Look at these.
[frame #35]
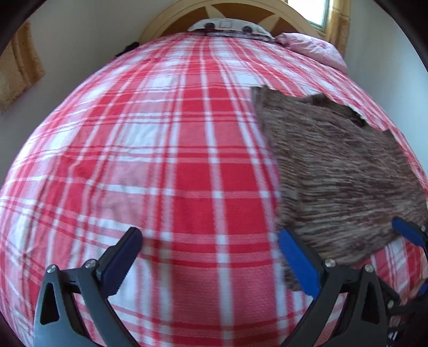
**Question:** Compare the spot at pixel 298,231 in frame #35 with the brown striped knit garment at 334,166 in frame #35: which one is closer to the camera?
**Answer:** The spot at pixel 298,231 in frame #35.

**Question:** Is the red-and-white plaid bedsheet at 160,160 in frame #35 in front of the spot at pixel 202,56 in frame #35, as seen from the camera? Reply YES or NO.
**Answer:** YES.

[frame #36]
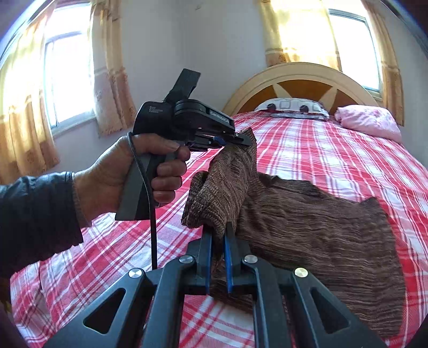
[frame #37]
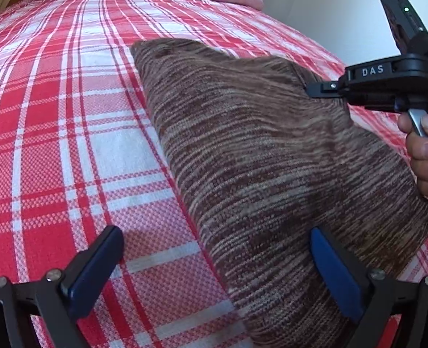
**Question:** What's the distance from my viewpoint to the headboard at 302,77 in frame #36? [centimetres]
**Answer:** 114.5 centimeters.

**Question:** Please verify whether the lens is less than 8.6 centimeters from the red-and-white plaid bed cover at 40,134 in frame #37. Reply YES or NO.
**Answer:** NO.

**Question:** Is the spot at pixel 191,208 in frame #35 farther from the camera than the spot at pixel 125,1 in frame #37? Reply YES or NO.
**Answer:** NO.

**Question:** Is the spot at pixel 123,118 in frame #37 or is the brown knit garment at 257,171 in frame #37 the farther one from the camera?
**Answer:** The spot at pixel 123,118 in frame #37.

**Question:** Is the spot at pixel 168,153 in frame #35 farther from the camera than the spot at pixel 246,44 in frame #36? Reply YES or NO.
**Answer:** NO.

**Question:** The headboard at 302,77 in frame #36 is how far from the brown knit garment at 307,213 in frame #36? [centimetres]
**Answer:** 154.1 centimeters.

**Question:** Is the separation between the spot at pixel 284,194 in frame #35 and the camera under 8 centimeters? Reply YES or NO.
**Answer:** NO.

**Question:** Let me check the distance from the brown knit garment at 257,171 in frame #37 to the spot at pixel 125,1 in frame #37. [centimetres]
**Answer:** 76.9 centimeters.

